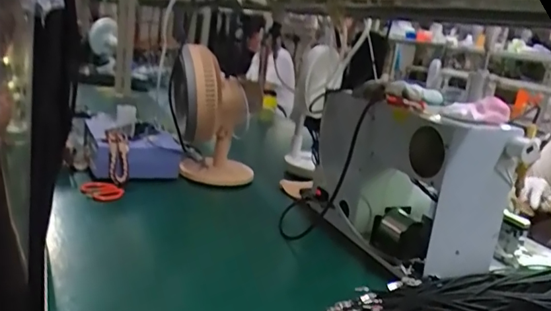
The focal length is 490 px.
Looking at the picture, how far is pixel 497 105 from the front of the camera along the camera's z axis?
796mm

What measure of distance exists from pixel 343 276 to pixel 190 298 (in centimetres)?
36.7

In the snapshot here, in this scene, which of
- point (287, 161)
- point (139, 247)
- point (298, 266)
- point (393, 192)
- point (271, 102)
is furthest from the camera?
point (271, 102)

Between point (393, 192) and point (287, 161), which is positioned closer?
point (393, 192)

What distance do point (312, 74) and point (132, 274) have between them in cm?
63.9

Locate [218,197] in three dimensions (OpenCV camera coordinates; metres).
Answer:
(-0.135, 0.099, 1.161)

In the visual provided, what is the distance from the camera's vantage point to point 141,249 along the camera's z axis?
107.9 centimetres

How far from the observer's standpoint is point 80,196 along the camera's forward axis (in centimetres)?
98.6

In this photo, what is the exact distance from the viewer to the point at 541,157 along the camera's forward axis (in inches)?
49.32

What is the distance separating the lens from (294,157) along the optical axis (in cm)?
141.2

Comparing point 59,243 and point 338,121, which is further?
point 338,121

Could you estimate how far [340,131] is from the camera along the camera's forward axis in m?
1.018

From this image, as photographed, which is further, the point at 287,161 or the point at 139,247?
the point at 287,161

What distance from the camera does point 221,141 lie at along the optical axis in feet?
4.061

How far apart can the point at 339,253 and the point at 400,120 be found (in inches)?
16.66

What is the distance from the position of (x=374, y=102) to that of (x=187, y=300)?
64.4 cm

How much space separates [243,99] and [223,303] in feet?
1.640

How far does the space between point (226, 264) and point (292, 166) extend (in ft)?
1.166

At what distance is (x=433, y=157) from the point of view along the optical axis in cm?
82.8

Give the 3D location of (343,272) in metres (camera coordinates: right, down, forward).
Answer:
(0.158, 0.273, 1.145)

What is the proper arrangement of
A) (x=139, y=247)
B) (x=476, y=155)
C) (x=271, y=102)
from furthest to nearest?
(x=271, y=102) > (x=139, y=247) > (x=476, y=155)

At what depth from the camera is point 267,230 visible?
3.854 ft

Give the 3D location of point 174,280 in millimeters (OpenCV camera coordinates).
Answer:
(-234, 290, 1143)
